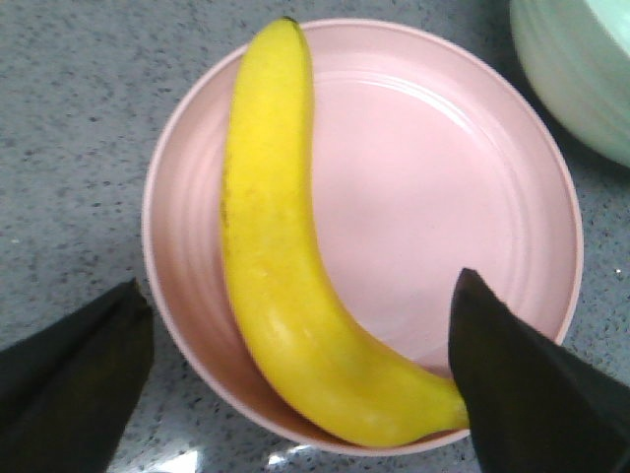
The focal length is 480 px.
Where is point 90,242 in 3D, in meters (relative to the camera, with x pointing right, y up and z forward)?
(-0.100, -0.012, 0.216)

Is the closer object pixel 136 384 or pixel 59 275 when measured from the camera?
pixel 136 384

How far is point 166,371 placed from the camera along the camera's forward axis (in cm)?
20.5

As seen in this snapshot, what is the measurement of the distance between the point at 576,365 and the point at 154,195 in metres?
0.165

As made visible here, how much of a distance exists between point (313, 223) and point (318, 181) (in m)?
0.045

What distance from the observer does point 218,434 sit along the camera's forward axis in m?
0.201

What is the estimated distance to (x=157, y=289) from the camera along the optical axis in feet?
0.609

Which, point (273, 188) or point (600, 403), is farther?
point (273, 188)

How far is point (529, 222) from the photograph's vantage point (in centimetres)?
24.0

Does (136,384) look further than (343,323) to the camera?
No

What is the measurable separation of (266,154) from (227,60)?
5.6 centimetres

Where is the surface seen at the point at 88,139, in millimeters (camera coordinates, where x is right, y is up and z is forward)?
(-108, 36, 230)

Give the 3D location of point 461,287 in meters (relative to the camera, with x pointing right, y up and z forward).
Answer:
(0.032, -0.016, 0.107)

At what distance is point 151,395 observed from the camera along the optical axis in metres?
0.202

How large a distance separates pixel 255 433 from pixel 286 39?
16.7 centimetres

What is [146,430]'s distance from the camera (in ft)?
0.650

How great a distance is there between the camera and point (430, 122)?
250 mm

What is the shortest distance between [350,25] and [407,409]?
0.175 m

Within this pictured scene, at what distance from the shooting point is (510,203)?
9.60 inches

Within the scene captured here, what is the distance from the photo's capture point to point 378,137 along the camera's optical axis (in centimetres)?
24.6

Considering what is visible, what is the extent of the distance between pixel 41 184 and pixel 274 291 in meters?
0.125

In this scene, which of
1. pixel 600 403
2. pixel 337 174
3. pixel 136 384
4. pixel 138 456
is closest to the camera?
pixel 600 403

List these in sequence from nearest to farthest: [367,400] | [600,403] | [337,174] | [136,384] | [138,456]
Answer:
[600,403], [136,384], [367,400], [138,456], [337,174]
